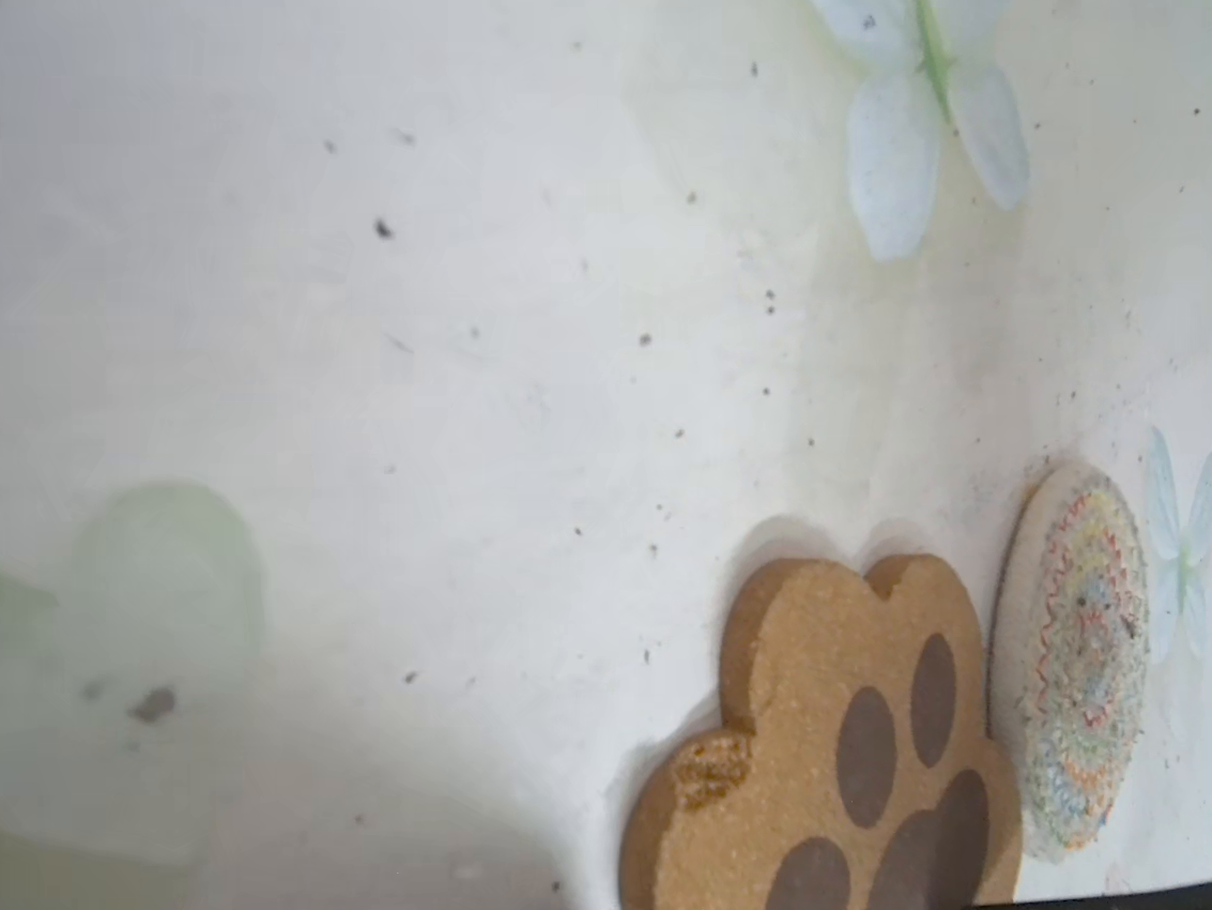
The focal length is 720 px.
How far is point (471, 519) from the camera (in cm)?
8.7
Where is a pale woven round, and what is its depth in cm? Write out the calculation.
Location: (1072, 596)
Edge pixels: (1053, 860), (1084, 465)
Span in the image = √((1084 - 1053)² + (860 - 465)²) = 396 px
Real span ≈ 10.4 cm
Depth = focal length × real span / span in the image = 720 × 10.4 / 396 = 18.9 cm
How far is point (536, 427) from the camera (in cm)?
9.3
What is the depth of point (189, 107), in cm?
6.8
